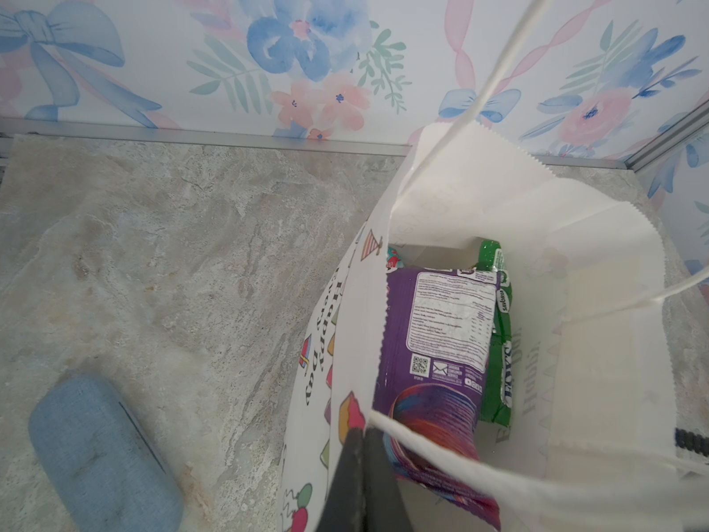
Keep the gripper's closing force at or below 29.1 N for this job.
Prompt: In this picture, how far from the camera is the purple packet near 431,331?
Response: 20 cm.

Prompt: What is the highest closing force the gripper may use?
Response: 29.1 N

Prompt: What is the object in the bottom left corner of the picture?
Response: A blue rounded case

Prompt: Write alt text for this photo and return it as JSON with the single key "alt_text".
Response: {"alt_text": "View down into an open white paper bag holding shiny packets, standing on a grey stone-look surface"}

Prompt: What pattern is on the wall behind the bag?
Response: The wall has pink and blue flowers, green leaves, and ribbons with bows on a pale background.

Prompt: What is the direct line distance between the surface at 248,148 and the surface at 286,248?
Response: 16 cm.

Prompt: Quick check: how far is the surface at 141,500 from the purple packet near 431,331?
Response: 27 cm.

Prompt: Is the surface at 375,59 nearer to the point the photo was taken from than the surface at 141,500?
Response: No.

